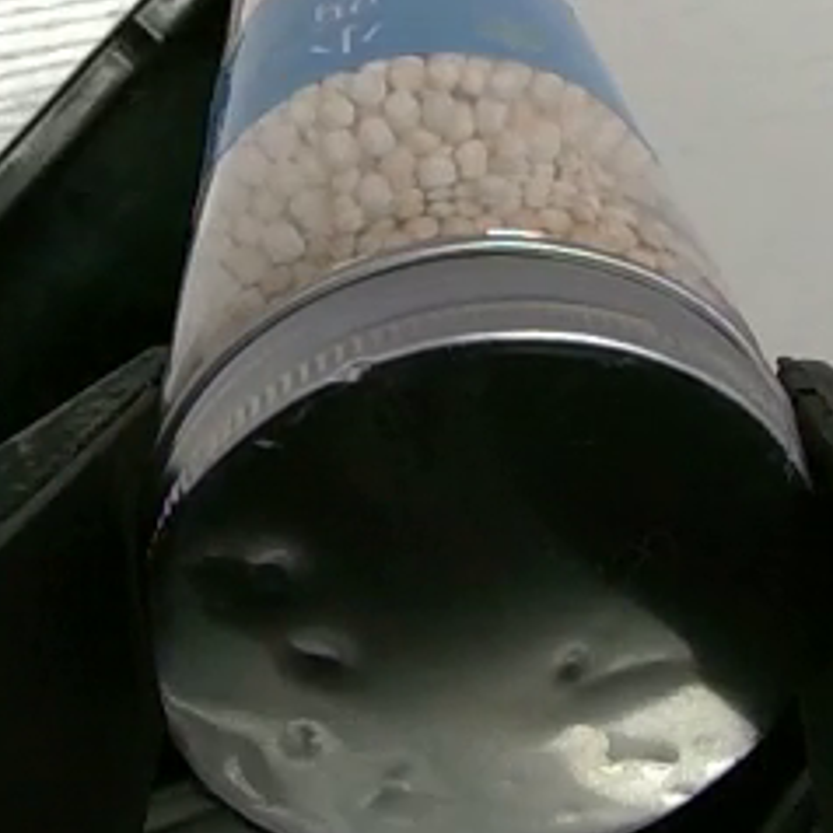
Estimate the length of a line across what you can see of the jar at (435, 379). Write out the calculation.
True span: about 5.4 cm
Edges: (171, 354), (788, 413)
Span in pixels = sqrt((788 - 171)^2 + (413 - 354)^2) = 620 px
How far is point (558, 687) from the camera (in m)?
0.114
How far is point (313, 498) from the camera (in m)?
0.104
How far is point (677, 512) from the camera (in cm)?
11.0
